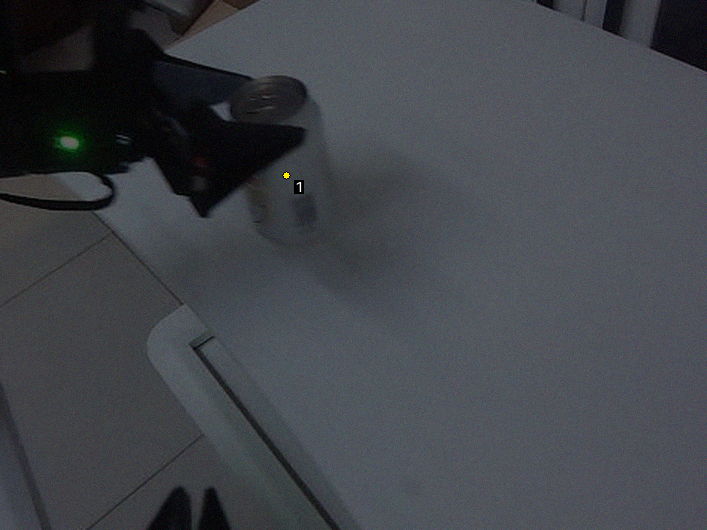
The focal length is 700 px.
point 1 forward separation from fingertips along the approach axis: 352 millimeters.
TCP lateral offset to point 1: Right: 22 millimeters.
